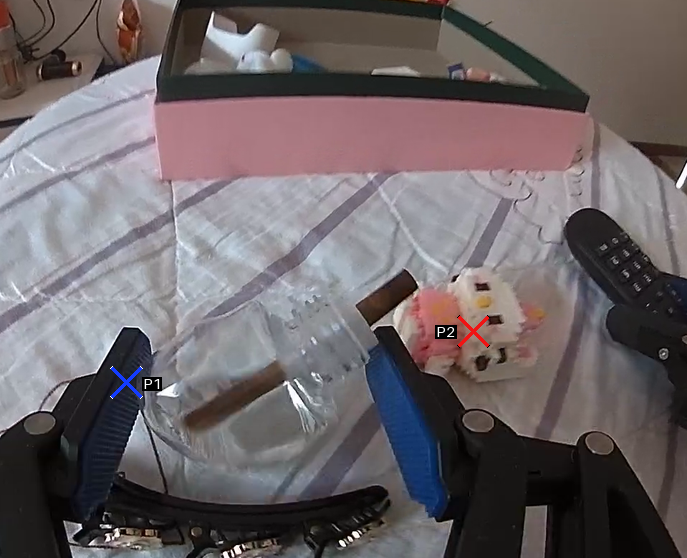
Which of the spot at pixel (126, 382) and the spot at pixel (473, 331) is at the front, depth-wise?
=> It looks like the spot at pixel (126, 382) is nearer.
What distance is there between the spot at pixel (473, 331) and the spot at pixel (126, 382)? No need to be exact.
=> Looks like 4 inches.
